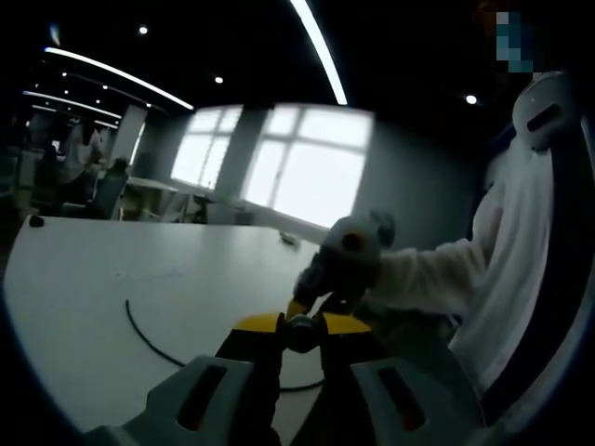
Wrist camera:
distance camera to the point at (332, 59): 4.5 feet
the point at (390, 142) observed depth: 7.2 feet
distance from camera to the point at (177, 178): 11.8 feet
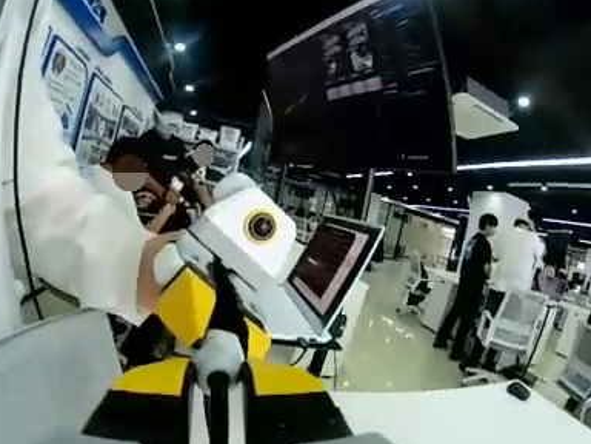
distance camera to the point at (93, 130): 7.4 feet
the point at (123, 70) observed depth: 8.4 feet
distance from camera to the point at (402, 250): 18.8 feet
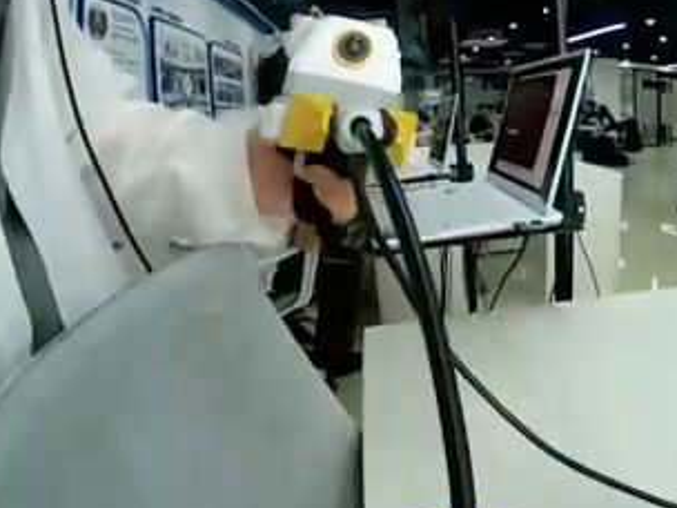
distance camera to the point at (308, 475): 1.2 feet
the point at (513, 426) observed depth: 1.4 feet
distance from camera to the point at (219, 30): 10.5 feet
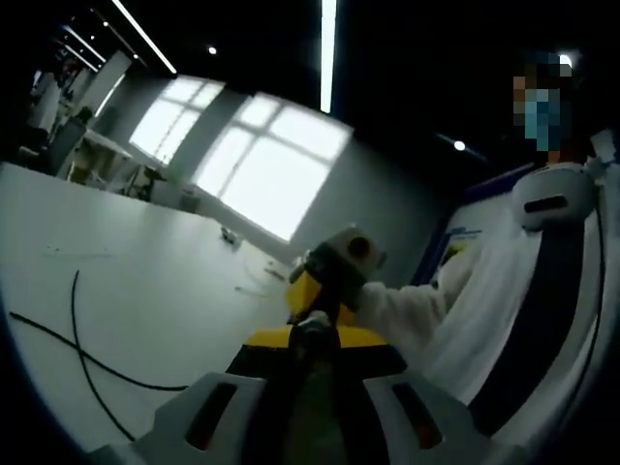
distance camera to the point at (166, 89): 8.3 feet
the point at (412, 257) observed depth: 7.9 feet
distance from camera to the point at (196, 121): 8.2 feet
